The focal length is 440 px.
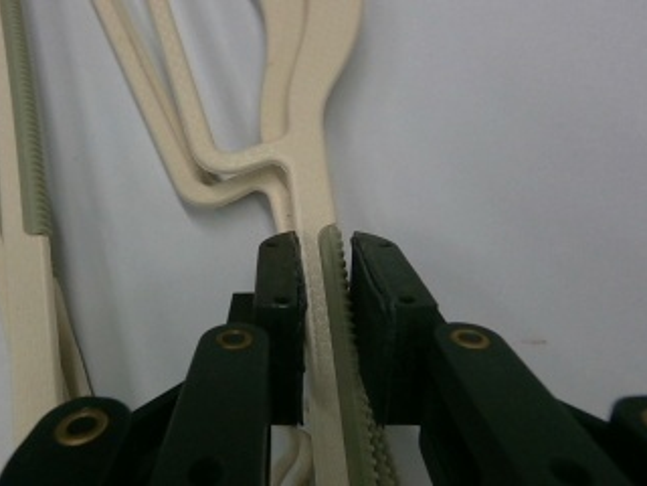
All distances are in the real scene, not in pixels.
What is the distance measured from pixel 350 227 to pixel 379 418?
2.26 inches

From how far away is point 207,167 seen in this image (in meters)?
0.11

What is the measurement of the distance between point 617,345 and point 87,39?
0.627ft

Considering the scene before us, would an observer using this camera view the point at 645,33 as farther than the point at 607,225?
Yes

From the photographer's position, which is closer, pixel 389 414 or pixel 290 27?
pixel 389 414

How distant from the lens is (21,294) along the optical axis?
90mm

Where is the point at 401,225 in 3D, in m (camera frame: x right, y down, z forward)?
(0.022, -0.005, 0.128)

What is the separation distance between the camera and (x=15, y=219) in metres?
0.10

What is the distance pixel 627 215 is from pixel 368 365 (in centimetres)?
9.5

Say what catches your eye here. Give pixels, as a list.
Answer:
- top hanger [324, 294]

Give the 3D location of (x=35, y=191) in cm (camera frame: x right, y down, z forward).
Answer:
(-7.4, -1.3, 10.6)

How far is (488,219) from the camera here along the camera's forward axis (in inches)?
5.05

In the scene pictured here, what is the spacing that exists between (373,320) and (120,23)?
139 millimetres

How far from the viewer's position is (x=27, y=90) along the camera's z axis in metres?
0.13

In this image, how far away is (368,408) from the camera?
0.08m

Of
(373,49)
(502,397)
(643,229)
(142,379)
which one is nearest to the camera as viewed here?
(502,397)

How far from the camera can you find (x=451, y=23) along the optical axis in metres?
0.15

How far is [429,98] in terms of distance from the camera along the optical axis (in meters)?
0.14
